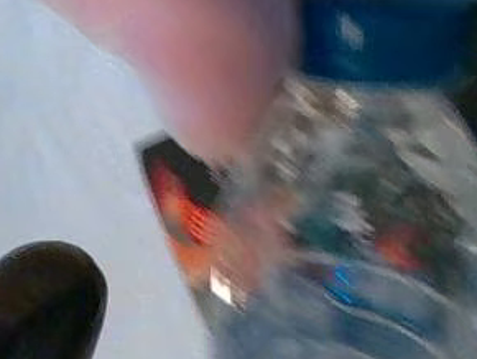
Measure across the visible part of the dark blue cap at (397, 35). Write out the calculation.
True size ≈ 2.5 cm
Edge pixels: (303, 35), (464, 35)
Size in pixels = 464 − 303 = 161 px
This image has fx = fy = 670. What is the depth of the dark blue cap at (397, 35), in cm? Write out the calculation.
Depth = focal length × true size ÷ size in pixels = 670 × 2.5 ÷ 161 = 10.4 cm
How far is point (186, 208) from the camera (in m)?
0.219
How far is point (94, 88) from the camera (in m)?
0.260
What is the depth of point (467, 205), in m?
0.112
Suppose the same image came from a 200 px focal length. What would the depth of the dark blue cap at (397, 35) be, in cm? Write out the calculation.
Depth = focal length × true size ÷ size in pixels = 200 × 2.5 ÷ 161 = 3.1 cm
